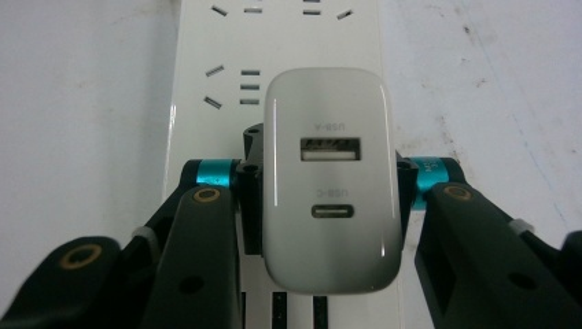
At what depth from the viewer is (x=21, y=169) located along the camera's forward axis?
137mm

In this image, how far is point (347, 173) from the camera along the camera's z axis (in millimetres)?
62

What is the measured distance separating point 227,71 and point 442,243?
9.8cm

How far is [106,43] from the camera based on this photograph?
15.3cm

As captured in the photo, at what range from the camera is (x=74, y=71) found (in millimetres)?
149

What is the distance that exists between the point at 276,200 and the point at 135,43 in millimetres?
140

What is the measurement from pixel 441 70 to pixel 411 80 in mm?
18

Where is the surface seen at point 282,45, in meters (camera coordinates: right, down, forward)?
(-0.004, -0.049, 0.124)

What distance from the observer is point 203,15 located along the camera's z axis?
125mm

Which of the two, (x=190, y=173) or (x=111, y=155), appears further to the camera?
(x=111, y=155)

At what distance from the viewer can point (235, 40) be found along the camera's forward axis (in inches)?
4.86

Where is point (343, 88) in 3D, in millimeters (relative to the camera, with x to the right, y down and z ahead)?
(12, -17, 65)

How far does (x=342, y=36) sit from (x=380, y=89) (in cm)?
7.1

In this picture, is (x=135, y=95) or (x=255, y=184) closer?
(x=255, y=184)

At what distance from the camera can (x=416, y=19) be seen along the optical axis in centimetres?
16.4

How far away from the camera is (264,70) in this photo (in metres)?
0.121

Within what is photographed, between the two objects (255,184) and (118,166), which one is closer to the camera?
(255,184)
